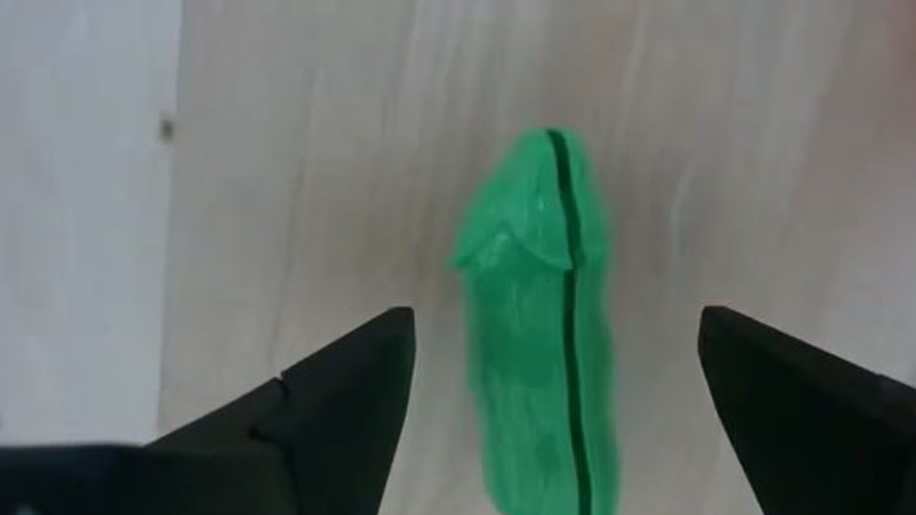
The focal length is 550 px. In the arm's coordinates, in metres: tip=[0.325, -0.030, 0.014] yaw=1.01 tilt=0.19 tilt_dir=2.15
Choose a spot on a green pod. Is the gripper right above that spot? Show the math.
Green pod: at (532, 249)
Going straight down, the gripper lands at: (552, 313)
Error right in the picture ≈ -0.005 m
Error up in the picture ≈ 0.016 m
Picture right, in the arm's axes = (cos(yaw), sin(yaw)) = (cos(1.01), sin(1.01)) = (0.532, 0.847)
Picture up, in the arm's axes = (-sin(yaw), cos(yaw)) = (-0.847, 0.532)
Move = error right × picture right + error up × picture up = -0.005 × (0.532, 0.847) + 0.016 × (-0.847, 0.532) = (-0.016, 0.004) m
Target = tip + move = (0.325, -0.030) + (-0.016, 0.004) = (0.309, -0.026) m
Length of the move = √((-0.016)² + 0.004²) = 0.016 m
Lined up (within 0.02 m)? 0.016 < 0.02, so yes
